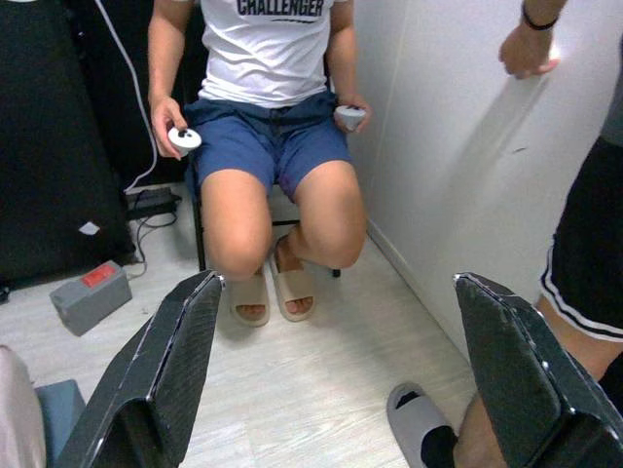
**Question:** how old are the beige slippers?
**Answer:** Can't tell their age from a photo.

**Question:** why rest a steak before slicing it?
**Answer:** Resting helps the meat hold on to its juices when you cut it.

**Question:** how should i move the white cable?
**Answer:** gently, without yanking it

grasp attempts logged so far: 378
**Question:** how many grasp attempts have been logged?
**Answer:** 378 grasp attempts have been logged so far.

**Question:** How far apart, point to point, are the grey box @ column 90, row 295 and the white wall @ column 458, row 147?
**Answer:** 976 mm

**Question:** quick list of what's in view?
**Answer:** two people, chair, grey box, slippers, white wall, black gripper jaws

